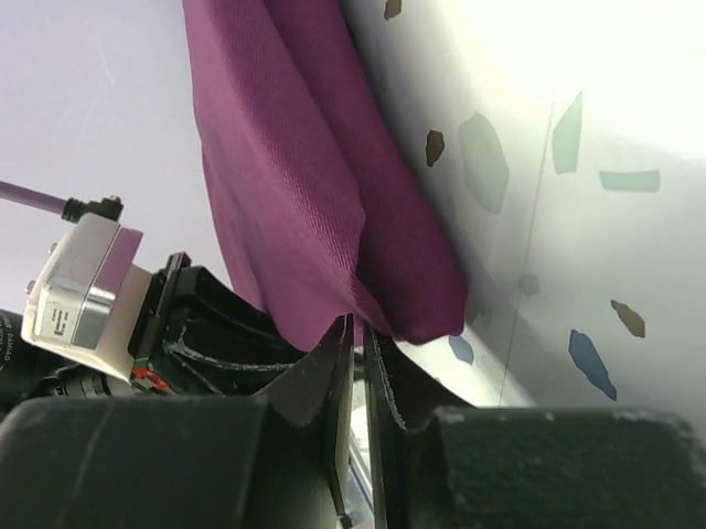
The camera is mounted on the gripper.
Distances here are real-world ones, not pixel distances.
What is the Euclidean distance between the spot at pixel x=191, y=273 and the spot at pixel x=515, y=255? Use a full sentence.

The spot at pixel x=191, y=273 and the spot at pixel x=515, y=255 sit about 0.181 m from each other.

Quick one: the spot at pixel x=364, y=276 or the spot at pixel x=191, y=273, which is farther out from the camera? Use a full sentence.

Between the spot at pixel x=191, y=273 and the spot at pixel x=364, y=276, the greater distance from the camera belongs to the spot at pixel x=191, y=273.

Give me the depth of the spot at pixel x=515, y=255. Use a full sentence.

The distance between the lens and the spot at pixel x=515, y=255 is 0.105 m.

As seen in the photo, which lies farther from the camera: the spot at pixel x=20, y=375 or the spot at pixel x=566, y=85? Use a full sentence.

Of the spot at pixel x=20, y=375 and the spot at pixel x=566, y=85, the more remote from the camera is the spot at pixel x=20, y=375.

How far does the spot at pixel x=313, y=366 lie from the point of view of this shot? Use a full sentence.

The camera is separated from the spot at pixel x=313, y=366 by 0.100 m.

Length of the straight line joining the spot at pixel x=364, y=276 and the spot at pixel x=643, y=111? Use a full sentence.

As the crow flies, the spot at pixel x=364, y=276 to the spot at pixel x=643, y=111 is 0.081 m.

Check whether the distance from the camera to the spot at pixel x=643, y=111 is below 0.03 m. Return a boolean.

False

